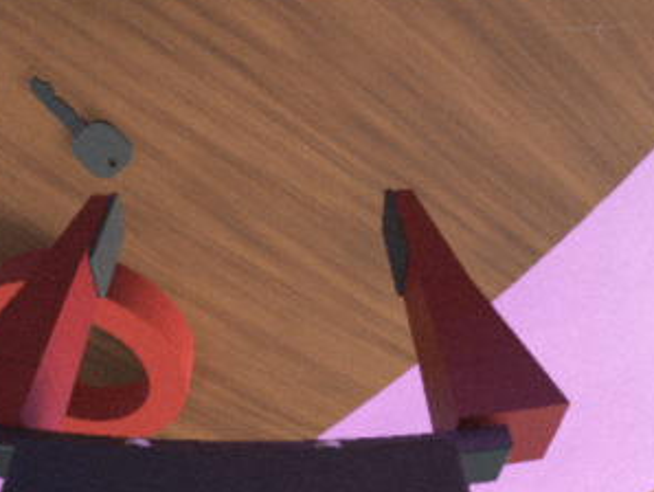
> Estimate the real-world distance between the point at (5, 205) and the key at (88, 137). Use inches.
2.3
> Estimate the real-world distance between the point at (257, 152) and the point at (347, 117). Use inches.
1.4
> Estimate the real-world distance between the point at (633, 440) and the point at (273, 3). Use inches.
14.1
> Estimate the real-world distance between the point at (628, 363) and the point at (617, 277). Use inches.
2.8
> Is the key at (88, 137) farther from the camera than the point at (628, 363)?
No.
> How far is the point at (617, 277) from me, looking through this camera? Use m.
0.278
